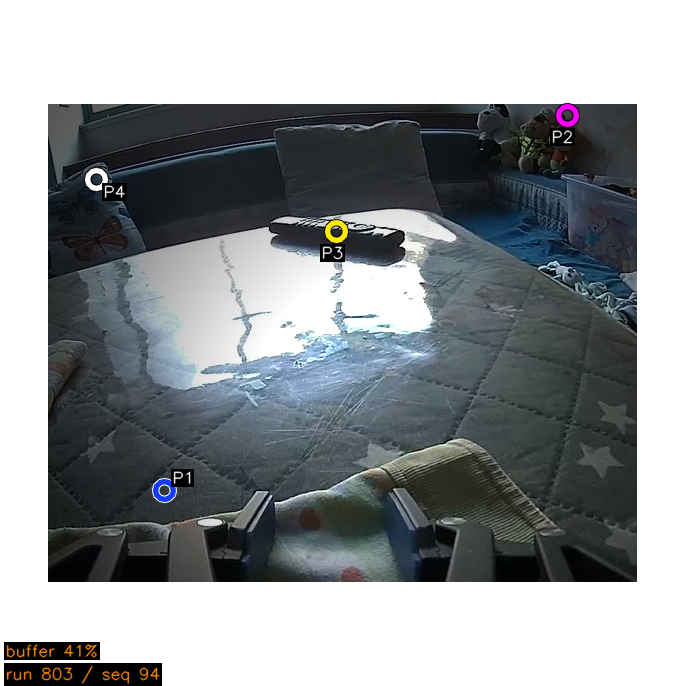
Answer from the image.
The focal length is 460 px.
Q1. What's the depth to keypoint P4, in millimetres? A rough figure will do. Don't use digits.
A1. One thousand four hundred eighty-one millimetres

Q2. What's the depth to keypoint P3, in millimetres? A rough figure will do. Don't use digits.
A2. Four hundred seventy-five millimetres

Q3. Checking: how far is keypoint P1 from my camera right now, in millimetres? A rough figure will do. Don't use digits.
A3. One hundred eighty-six millimetres

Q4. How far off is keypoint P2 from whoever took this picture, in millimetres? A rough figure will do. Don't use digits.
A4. One thousand five hundred thirty-nine millimetres

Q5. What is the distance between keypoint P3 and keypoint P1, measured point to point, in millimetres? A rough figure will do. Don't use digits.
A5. Three hundred fifty millimetres

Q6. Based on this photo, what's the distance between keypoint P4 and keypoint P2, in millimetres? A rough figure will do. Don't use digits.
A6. One thousand eight hundred sixty-four millimetres

